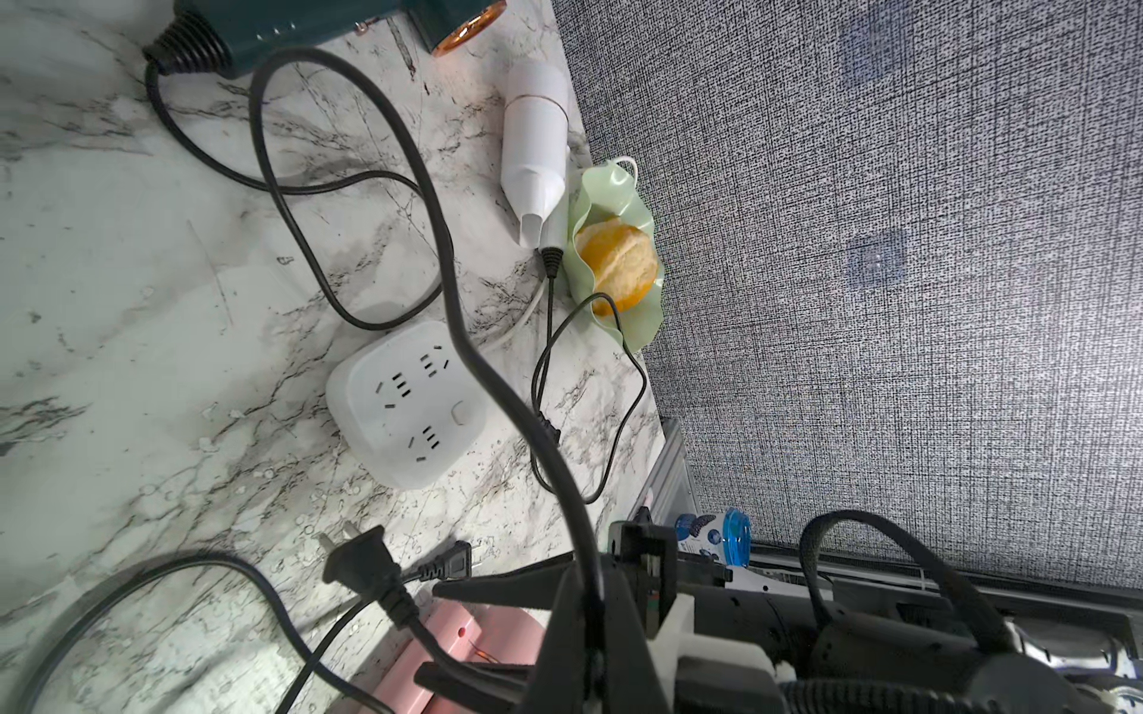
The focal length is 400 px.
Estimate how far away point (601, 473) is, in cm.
53.2
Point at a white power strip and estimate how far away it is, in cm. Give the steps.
Location: (406, 400)
Edge pixels: (372, 343), (447, 471)
Size in pixels = sqrt((447 - 372)**2 + (471 - 343)**2) = 148 px
Real size ~ 9.9 cm
Distance = focal length * real size / size in pixels = 400 * 9.9 / 148 = 26.8 cm
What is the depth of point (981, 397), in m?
0.549
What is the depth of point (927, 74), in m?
0.448
